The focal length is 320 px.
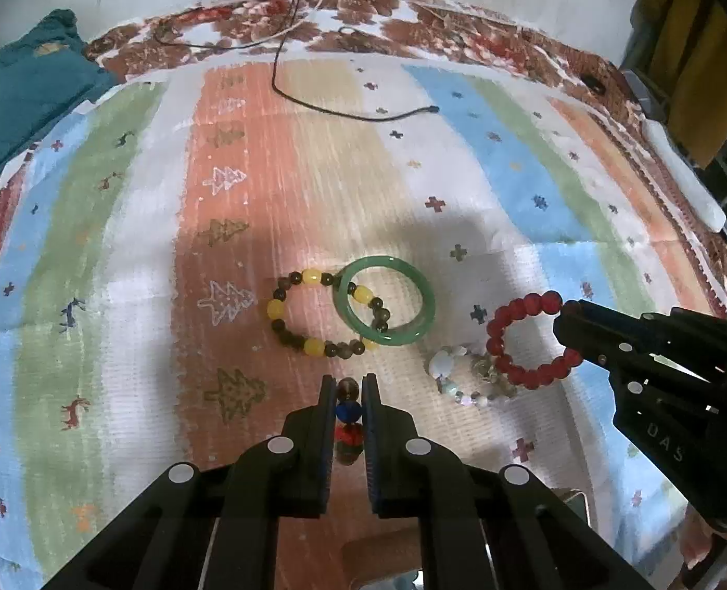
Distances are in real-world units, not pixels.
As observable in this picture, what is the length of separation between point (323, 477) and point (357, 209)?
235 millimetres

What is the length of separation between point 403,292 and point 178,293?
17.0 centimetres

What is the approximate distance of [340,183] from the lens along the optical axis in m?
0.283

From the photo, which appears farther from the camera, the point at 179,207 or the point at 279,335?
the point at 179,207

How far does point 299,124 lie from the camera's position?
0.316 metres

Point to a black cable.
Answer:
[342, 115]

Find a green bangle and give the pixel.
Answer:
(390, 301)

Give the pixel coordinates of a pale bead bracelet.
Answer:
(468, 376)

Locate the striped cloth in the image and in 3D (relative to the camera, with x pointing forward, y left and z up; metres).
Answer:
(135, 257), at (0.213, 0.187, 0.033)

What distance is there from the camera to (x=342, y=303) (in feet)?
0.753

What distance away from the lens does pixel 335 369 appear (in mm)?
207

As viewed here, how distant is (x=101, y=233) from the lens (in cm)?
21.7

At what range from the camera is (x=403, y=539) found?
0.497 ft

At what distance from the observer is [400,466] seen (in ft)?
0.239

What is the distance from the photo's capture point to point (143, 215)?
233 mm

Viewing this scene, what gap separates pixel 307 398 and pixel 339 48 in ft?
1.860

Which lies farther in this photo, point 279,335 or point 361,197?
point 361,197

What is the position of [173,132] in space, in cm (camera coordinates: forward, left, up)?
(28.8, 21.7, 19.3)

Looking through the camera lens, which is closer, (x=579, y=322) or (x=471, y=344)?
(x=579, y=322)

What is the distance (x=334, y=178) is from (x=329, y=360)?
17.1cm

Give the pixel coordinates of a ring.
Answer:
(525, 340)

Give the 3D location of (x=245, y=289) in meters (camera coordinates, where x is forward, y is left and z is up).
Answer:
(0.221, 0.085, 0.004)

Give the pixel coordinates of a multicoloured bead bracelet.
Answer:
[348,413]
